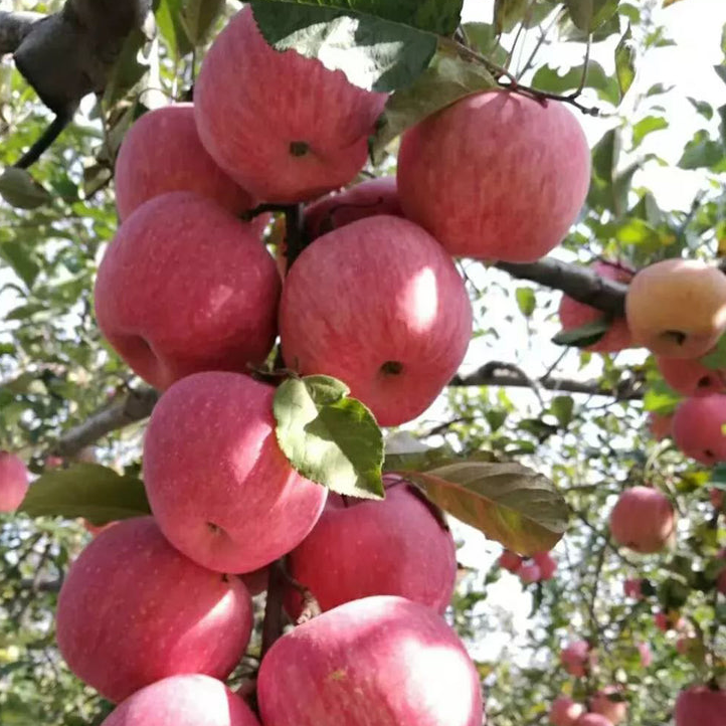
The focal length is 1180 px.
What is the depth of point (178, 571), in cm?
47.6
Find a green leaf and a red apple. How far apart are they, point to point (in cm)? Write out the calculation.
Green leaf: at (498, 502), depth ≈ 50.6 cm
Red apple: at (378, 315), depth ≈ 47.7 cm
Gap in the image plane ≈ 9.5 cm
Depth gap = 50.6 − 47.7 = 2.9 cm
Distance = √(gap in the image plane² + depth gap²) = √(9.5² + 2.9²) = 9.9 cm
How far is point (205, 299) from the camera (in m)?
0.486
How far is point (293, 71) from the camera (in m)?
0.479
